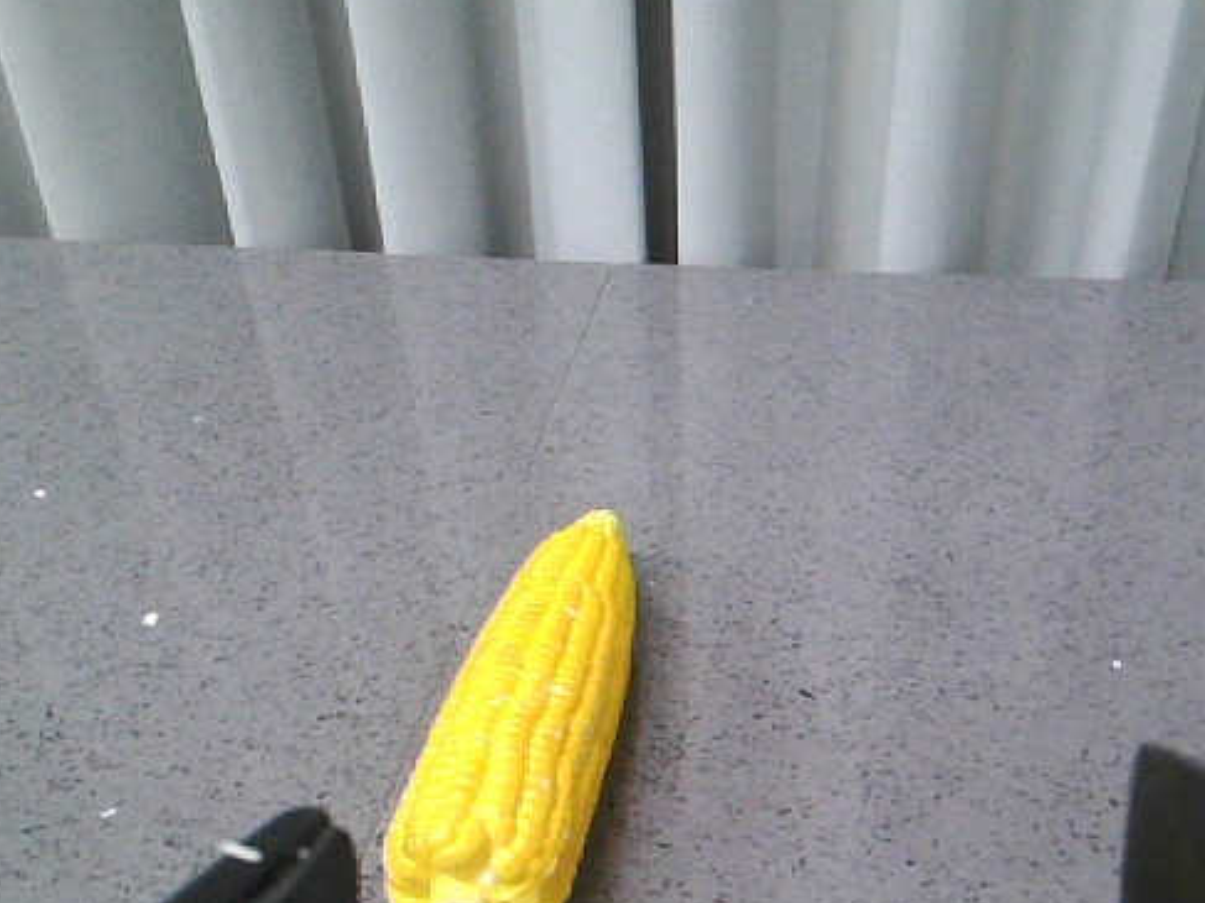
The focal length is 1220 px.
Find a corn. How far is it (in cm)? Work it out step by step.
Location: (523, 733)
Endpoints: (443, 703), (609, 762)
Size in the image = √((609 − 443)² + (762 − 703)²) = 176 px
True size ≈ 4.8 cm
Distance from the camera = focal length × true size / size in the image = 1220 × 4.8 / 176 = 33.3 cm
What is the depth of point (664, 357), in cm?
60.2
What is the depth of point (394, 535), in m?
0.475
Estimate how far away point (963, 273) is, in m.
0.707
